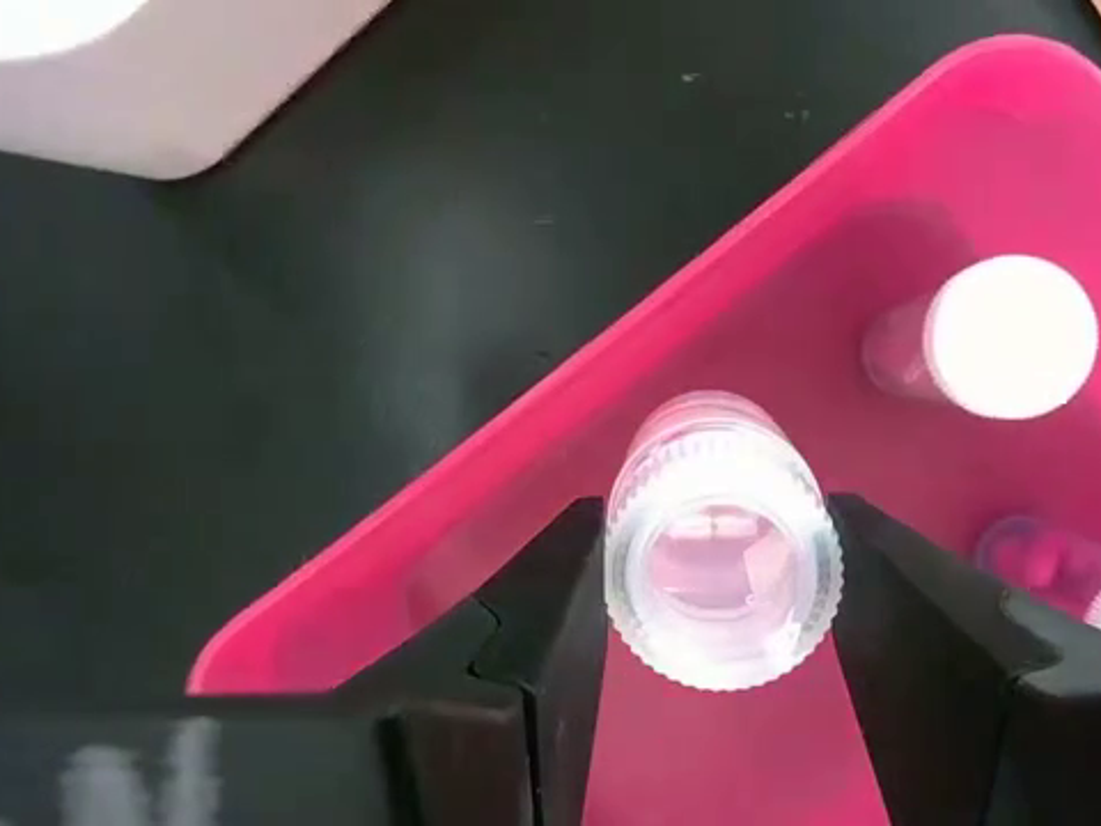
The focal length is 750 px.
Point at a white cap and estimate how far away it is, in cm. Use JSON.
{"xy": [1012, 313], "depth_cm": 11.2}
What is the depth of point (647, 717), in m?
0.182
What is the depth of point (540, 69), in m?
0.177
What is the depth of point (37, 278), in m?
0.185
